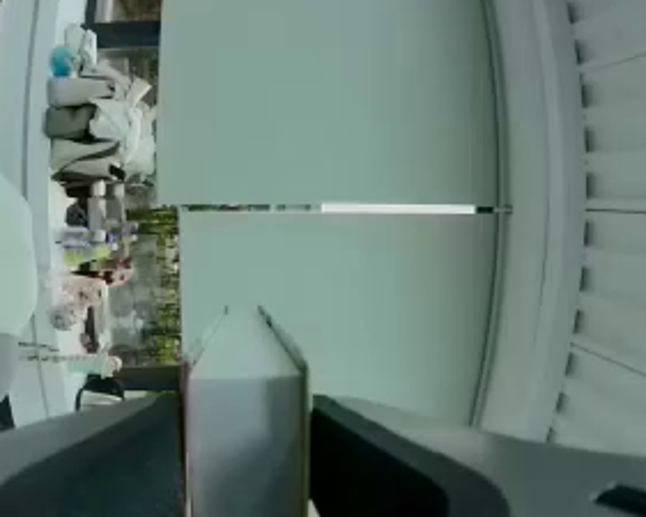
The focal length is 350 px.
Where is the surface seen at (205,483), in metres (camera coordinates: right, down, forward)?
(-0.029, 0.062, 0.083)

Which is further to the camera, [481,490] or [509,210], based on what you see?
[509,210]

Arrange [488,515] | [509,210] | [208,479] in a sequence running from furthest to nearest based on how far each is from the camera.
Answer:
[509,210] > [208,479] > [488,515]

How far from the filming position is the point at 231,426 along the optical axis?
0.279ft

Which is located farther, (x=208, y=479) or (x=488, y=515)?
(x=208, y=479)

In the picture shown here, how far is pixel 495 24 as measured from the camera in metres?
1.002

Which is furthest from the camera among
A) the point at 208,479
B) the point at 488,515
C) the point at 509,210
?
the point at 509,210

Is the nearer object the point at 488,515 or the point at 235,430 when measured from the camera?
the point at 488,515

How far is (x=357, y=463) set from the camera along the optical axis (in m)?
0.076

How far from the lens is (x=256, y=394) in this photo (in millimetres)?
87

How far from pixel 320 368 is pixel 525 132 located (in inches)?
41.01

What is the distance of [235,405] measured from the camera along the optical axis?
8.5 centimetres

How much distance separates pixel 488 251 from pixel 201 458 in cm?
127.1

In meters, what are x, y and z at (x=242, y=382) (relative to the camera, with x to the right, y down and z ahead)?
(-0.020, 0.032, 0.086)

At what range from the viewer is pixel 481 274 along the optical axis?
1.210 metres

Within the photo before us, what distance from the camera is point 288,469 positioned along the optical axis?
0.287 ft

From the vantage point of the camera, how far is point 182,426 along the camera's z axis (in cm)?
8.3

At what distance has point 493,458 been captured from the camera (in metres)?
0.062

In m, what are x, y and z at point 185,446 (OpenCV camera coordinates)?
(-0.035, 0.051, 0.082)

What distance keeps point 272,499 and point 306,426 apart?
24mm

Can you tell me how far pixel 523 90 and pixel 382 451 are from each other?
4.478 feet

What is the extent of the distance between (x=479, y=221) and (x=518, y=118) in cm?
38.1
